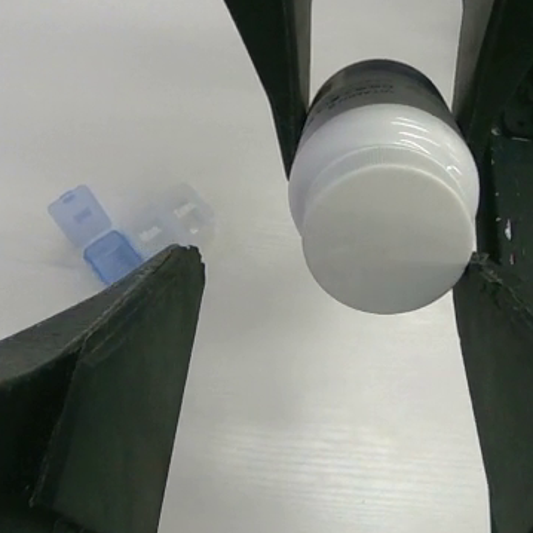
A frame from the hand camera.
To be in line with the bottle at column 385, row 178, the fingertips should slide 1.3 cm right.
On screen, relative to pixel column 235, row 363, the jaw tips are higher.
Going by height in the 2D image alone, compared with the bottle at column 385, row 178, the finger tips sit lower.
